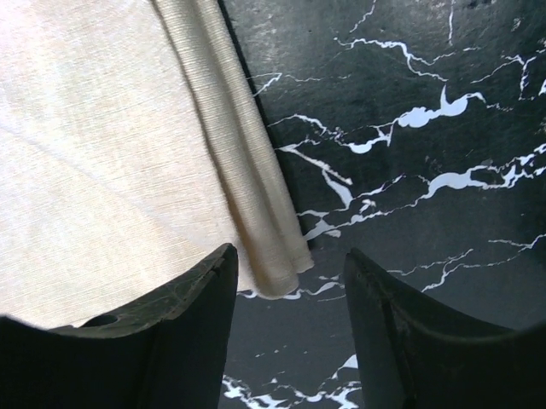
Q: Which way should the end effector shift to line up with the plain tan woven cloth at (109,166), left or right?
A: left
Q: If we only count the gripper's forward direction, how far is the plain tan woven cloth from the fingertips?
A: ~4.6cm
